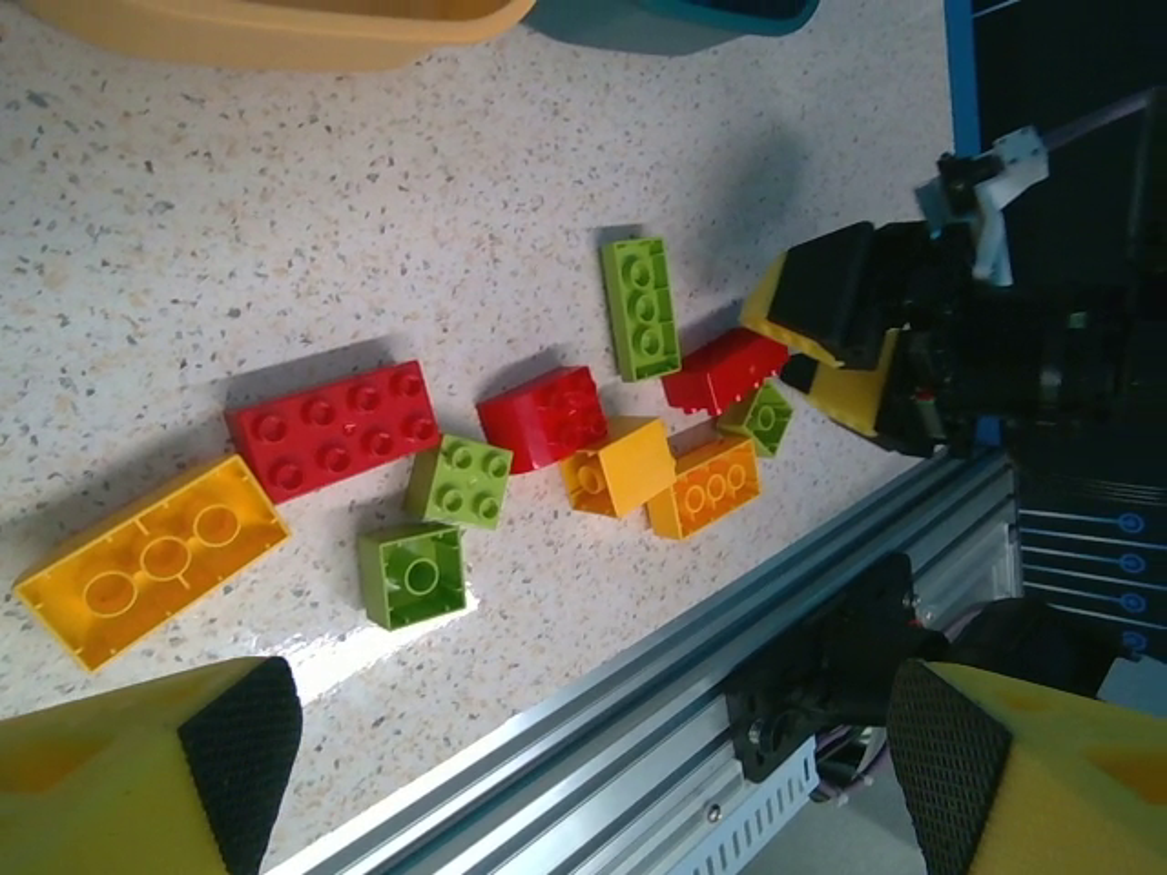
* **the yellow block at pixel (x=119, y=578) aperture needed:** 3.3 cm
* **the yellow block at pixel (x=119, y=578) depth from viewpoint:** 19.7 cm
